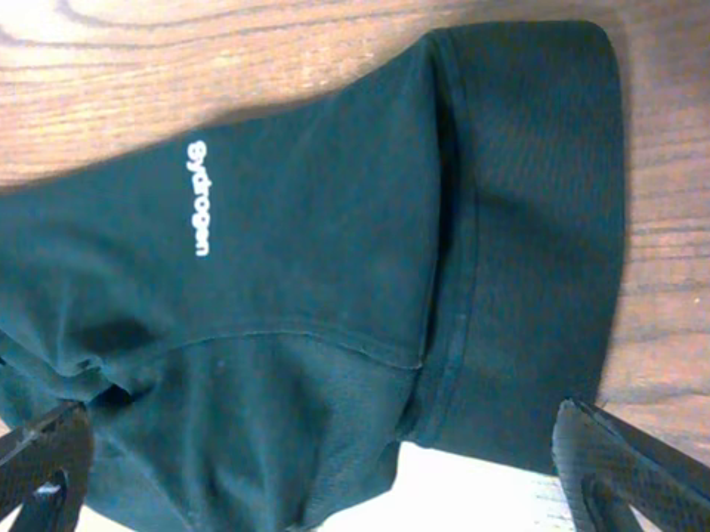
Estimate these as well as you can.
> If the arm jogs its gripper a bit to the left in the camera image, does that move it toward or away from the logo?
toward
> Suppose someone pokes the logo so it slides left in the picture; does it go toward the centre or away from the centre of the frame?
away from the centre
